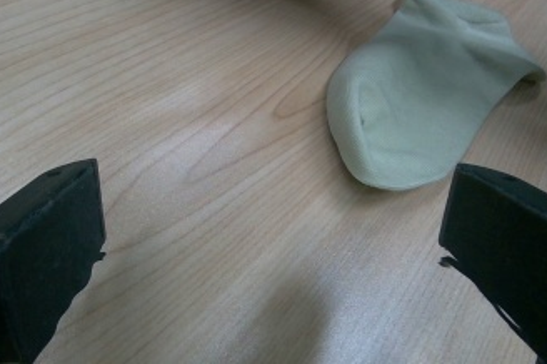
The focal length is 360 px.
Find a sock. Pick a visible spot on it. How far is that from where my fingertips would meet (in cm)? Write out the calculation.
Where the fingertips would meet: at (269, 188), depth: about 11.4 cm
Sock: at (416, 89), depth: about 18.3 cm
Forward = object depth - fingertip depth = 18.3 - 11.4 = 6.9 cm
Right of the fingertips: about 8.0 cm
Down from the fingertips: about -4.5 cm
Straight-line distance = sqrt(forward^2 + right^2 + down^2) = sqrt(6.9^2 + 8.0^2 + (-4.5)^2) = 11.5 cm
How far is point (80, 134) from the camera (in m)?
0.126
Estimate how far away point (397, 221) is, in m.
0.138
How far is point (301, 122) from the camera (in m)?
0.154
